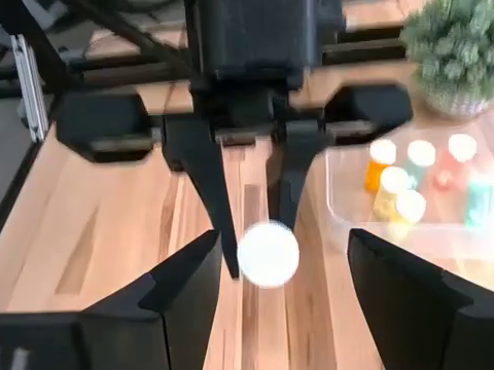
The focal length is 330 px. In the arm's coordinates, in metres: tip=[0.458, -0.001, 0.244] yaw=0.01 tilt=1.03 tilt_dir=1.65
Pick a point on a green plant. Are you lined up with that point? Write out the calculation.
Green plant: pixel (473, 39)
Where the gripper would land if lowered vertically: (300, 368)
Error right in the image ≈ 0.207 m
Error up in the image ≈ 0.286 m
Image right, in the arm's axes = (cos(yaw), sin(yaw)) = (cos(0.01), sin(0.01)) = (1.000, 0.010)
Image up, in the arm's axes = (-sin(yaw), cos(yaw)) = (-0.010, 1.000)
Move = error right · image right + error up · image up = 0.207 · (1.000, 0.010) + 0.286 · (-0.010, 1.000) = (0.204, 0.288) m
Goal = tip + move = (0.458, -0.001) + (0.204, 0.288) = (0.662, 0.287) m
Distance to move = √(0.204² + 0.288²) = 0.353 m
Lined up (within 0.02 m)? 0.353 ≥ 0.02, so no
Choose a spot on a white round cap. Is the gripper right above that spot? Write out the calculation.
White round cap: pixel (268, 248)
Where the gripper would land if lowered vertically: (300, 368)
Error right in the image ≈ -0.010 m
Error up in the image ≈ 0.014 m
Image right, in the arm's axes = (cos(yaw), sin(yaw)) = (cos(0.01), sin(0.01)) = (1.000, 0.010)
Image up, in the arm's axes = (-sin(yaw), cos(yaw)) = (-0.010, 1.000)
Move = error right · image right + error up · image up = -0.010 · (1.000, 0.010) + 0.014 · (-0.010, 1.000) = (-0.010, 0.014) m
Goal = tip + move = (0.458, -0.001) + (-0.010, 0.014) = (0.448, 0.013) m
Distance to move = √((-0.010)² + 0.014²) = 0.017 m
Lined up (within 0.02 m)? 0.017 < 0.02, so yes
